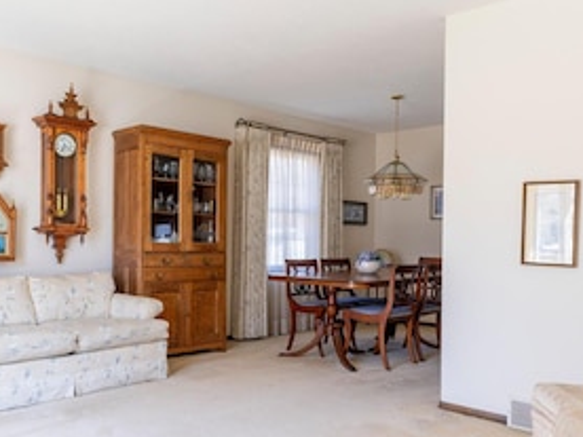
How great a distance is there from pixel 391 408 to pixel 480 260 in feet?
3.68

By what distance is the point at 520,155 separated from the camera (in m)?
3.63

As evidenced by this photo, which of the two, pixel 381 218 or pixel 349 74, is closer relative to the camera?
pixel 349 74

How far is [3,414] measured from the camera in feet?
11.5

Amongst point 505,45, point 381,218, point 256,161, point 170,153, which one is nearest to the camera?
point 505,45

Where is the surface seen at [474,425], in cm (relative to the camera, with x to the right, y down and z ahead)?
(109, 125, 349)

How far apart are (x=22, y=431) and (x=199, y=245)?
2605mm

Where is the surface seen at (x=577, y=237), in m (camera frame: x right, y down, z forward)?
(1.63, 0.12, 3.39)

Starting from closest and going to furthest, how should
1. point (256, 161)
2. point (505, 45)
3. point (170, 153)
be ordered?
point (505, 45) → point (170, 153) → point (256, 161)

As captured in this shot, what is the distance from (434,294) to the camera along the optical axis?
5678 mm

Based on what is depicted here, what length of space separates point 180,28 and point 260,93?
6.61ft

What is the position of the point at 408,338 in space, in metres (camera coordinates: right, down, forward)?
(1.10, 1.16, 5.53)

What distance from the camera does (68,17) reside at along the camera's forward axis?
3.94 m

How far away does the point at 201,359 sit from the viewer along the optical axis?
5186mm

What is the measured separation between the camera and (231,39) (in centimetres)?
437

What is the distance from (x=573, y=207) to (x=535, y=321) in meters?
0.71

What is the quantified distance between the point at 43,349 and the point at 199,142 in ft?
8.14

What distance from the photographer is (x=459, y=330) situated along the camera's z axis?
151 inches

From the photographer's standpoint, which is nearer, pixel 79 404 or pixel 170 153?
pixel 79 404

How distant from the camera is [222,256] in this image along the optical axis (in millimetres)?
5714

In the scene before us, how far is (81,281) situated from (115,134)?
147 cm

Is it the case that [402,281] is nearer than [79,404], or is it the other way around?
[79,404]

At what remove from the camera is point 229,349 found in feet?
18.8
